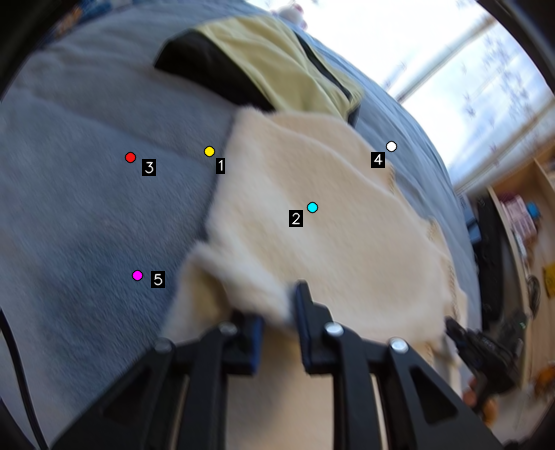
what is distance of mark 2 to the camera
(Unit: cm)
16.1
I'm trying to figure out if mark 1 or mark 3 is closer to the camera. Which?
mark 3
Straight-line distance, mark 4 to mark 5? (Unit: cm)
49.0
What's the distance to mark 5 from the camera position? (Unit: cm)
9.1
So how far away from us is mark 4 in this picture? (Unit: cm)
39.0
